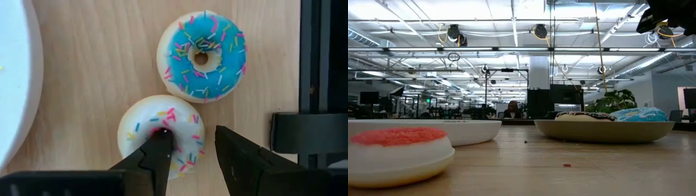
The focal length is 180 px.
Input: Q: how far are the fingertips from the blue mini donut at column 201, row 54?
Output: 4.6 cm.
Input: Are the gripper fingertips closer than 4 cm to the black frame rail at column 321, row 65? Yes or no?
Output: No.
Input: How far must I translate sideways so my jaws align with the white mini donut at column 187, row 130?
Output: Left by 0.3 cm.
